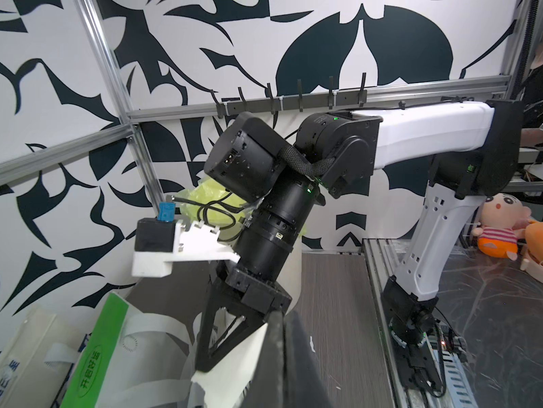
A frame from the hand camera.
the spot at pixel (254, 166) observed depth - 20.4 centimeters.
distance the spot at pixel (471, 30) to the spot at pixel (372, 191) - 40.9 centimeters.
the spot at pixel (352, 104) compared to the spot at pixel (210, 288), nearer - The spot at pixel (210, 288).
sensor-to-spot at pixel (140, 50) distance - 62.8 centimeters.
